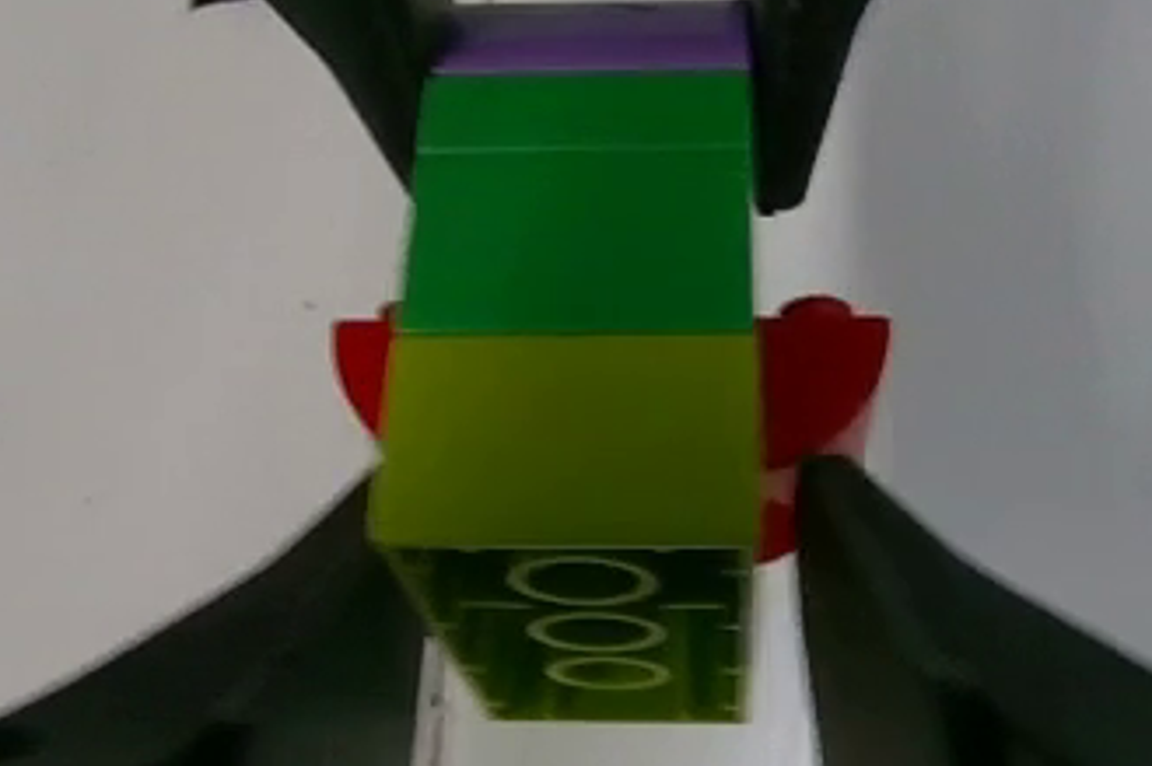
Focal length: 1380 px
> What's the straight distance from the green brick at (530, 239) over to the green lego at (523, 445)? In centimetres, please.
~2.0 centimetres
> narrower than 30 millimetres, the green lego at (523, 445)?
yep
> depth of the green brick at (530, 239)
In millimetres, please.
It's roughly 125 millimetres from the lens.
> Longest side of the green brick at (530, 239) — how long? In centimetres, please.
3.1 centimetres end to end.
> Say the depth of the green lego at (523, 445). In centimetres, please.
Approximately 11.6 centimetres.
